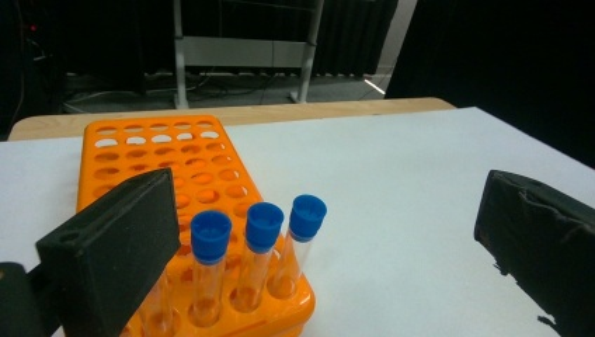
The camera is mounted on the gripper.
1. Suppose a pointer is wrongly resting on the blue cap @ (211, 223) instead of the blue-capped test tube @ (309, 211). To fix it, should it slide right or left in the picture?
right
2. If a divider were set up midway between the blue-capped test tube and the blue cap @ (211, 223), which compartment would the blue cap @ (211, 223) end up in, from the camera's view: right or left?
left
